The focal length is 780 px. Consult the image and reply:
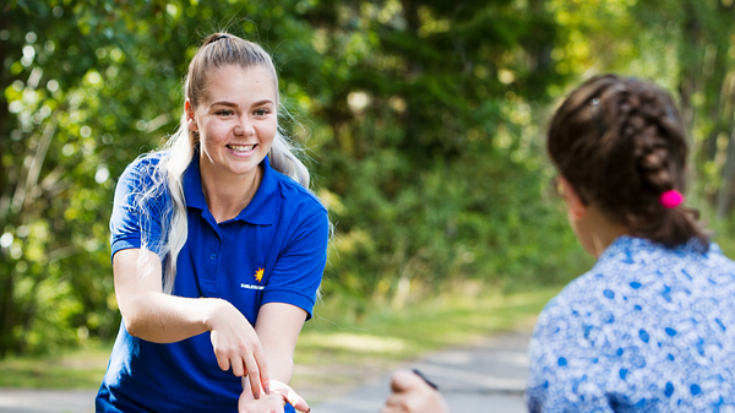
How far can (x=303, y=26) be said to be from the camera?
9.18 meters

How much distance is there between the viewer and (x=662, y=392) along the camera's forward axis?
4.73 feet

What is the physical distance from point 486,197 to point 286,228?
555 inches

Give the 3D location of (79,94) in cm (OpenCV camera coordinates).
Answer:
(-292, -113, 796)

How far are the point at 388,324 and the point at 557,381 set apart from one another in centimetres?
935

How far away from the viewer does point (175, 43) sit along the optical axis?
788cm

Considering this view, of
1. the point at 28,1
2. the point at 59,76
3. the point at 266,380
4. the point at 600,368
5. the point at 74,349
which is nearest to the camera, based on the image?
the point at 600,368

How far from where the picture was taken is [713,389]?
1.45 meters

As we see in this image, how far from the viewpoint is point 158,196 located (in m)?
2.23

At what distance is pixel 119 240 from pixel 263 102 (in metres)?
0.56

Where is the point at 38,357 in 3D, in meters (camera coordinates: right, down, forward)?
(-3.66, 1.68, 8.73)

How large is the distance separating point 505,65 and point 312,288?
13587mm

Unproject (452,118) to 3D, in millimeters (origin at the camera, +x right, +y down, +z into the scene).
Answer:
(1656, -1714, 15153)

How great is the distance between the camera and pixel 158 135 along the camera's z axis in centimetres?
817

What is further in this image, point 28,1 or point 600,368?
point 28,1

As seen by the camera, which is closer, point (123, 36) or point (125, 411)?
point (125, 411)

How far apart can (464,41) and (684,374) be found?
13.2 metres

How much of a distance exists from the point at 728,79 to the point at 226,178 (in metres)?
28.4

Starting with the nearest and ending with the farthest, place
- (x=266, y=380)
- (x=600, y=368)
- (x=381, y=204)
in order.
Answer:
(x=600, y=368) → (x=266, y=380) → (x=381, y=204)

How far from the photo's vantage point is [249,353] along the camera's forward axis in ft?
5.95

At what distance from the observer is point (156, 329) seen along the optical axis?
1.97m

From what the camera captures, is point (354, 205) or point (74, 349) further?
point (354, 205)

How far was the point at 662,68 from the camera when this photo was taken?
803 inches
